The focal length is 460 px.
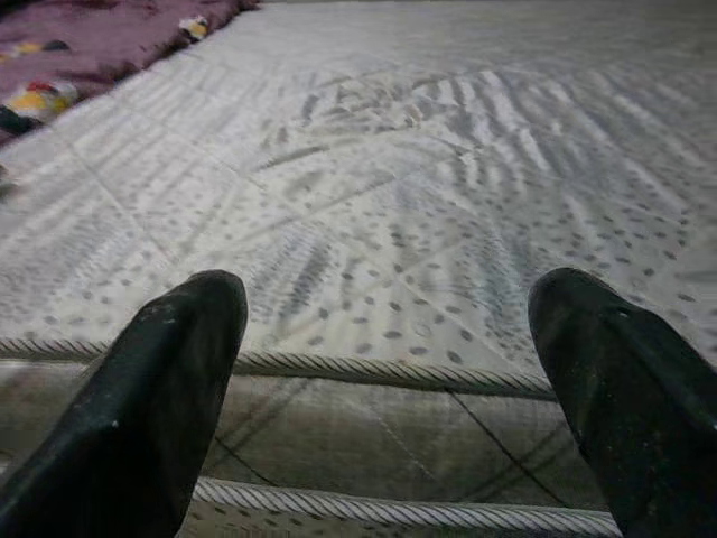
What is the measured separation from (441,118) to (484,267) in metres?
0.28

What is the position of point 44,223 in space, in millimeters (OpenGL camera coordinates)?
(-251, 37, -361)

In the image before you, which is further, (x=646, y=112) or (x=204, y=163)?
(x=646, y=112)

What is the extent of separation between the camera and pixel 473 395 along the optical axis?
0.22m

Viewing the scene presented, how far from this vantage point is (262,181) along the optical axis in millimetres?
401

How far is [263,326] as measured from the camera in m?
0.26

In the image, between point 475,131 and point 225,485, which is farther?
point 475,131

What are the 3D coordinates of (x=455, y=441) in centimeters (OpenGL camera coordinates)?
(4.6, -8.2, -21.8)

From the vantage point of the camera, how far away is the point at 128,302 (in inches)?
11.03

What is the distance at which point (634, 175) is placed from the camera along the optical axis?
1.273 ft

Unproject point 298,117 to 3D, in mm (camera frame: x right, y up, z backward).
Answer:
(-72, 180, -534)

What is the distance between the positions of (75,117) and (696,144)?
27.55 inches

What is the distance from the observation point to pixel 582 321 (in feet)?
0.26

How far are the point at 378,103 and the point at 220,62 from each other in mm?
359

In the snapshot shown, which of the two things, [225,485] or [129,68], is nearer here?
[225,485]

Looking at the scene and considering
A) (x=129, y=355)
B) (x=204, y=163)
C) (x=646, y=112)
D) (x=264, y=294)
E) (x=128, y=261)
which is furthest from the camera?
(x=646, y=112)

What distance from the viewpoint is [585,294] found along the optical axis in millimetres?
84

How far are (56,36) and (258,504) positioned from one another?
0.98 m

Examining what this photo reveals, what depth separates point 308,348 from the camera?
0.24m

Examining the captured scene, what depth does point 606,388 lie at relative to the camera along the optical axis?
0.07m

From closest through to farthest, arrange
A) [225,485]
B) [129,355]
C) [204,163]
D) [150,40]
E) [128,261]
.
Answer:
[129,355] → [225,485] → [128,261] → [204,163] → [150,40]

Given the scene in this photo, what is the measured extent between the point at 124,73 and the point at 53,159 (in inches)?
12.56
